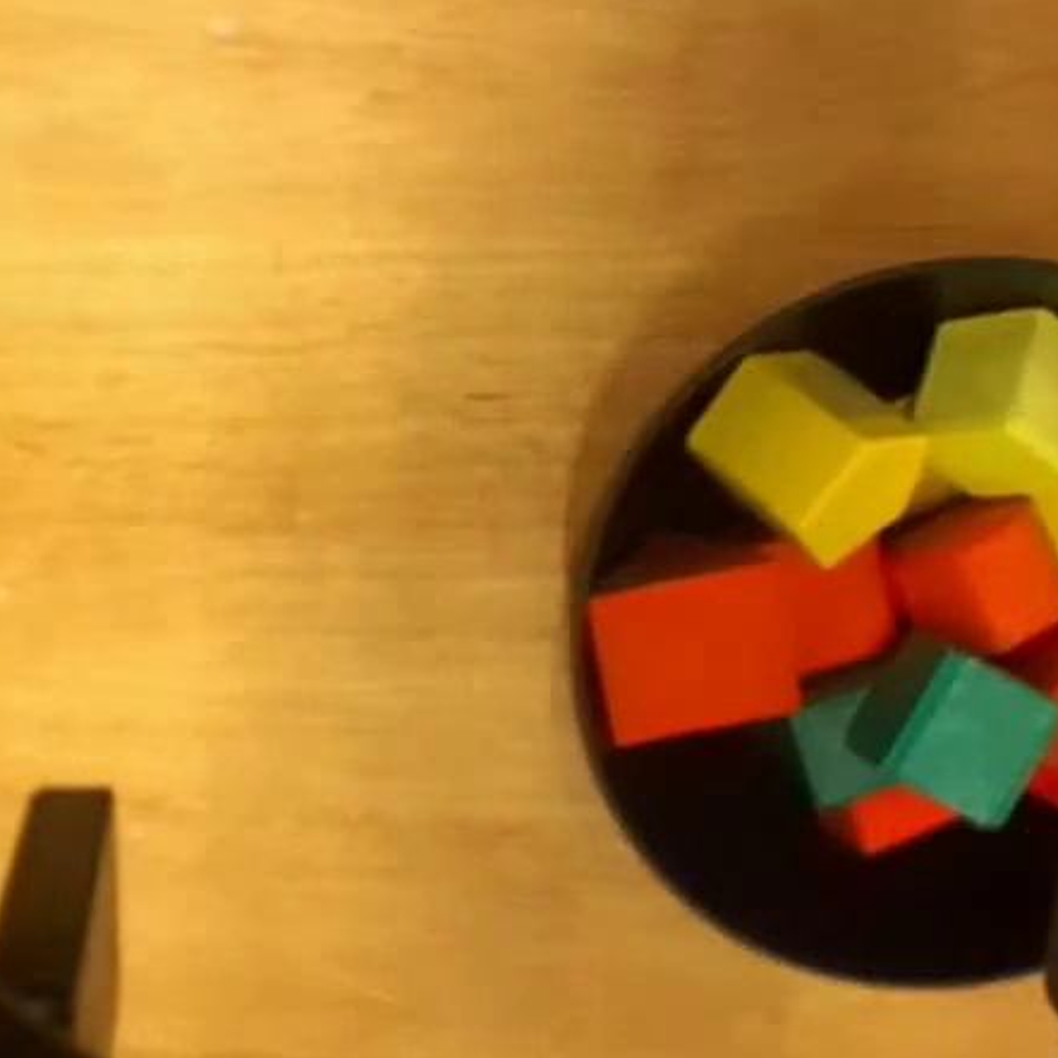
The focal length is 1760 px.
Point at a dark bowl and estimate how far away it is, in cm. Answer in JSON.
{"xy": [925, 917], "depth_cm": 43.1}
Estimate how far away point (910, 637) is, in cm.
42.9
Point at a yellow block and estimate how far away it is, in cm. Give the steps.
Position in the image: (798, 439)
Edges: (725, 382), (896, 517)
Apparent size = √((896 - 725)² + (517 - 382)²) = 218 px
Physical size ≈ 5.2 cm
Distance = focal length · physical size / apparent size = 1760 · 5.2 / 218 = 42.0 cm
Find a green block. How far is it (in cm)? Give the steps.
Position in the image: (958, 726)
Edges: (870, 690), (1033, 770)
Apparent size = √((1033 - 870)² + (770 - 690)²) = 182 px
Physical size ≈ 4.1 cm
Distance = focal length · physical size / apparent size = 1760 · 4.1 / 182 = 39.6 cm
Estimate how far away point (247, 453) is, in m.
0.469
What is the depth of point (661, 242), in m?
0.446
